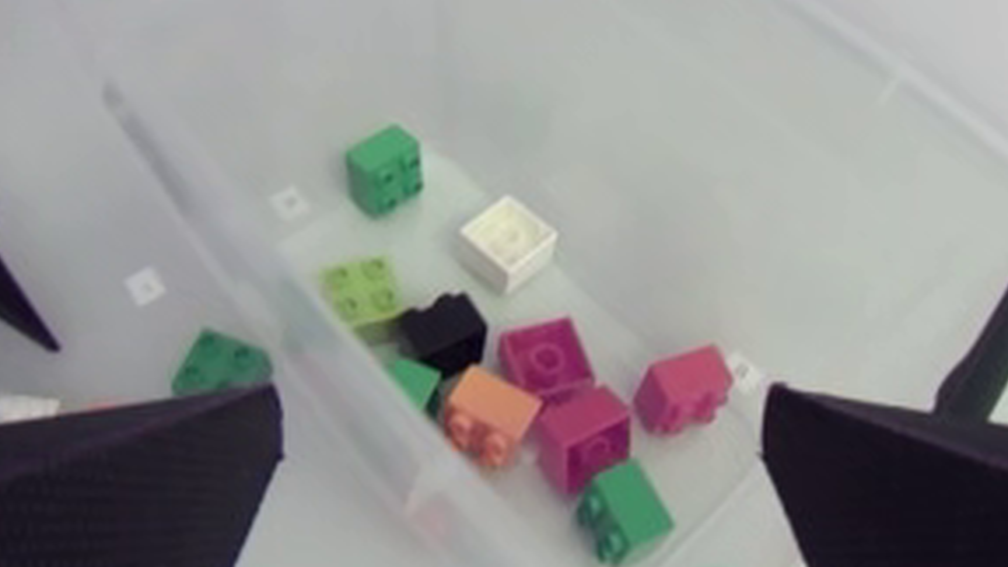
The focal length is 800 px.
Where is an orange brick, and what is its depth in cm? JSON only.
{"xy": [488, 411], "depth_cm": 29.2}
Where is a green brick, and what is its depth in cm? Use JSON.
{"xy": [225, 365], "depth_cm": 30.6}
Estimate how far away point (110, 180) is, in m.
0.382
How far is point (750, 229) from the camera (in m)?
0.286
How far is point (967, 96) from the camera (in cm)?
48.3
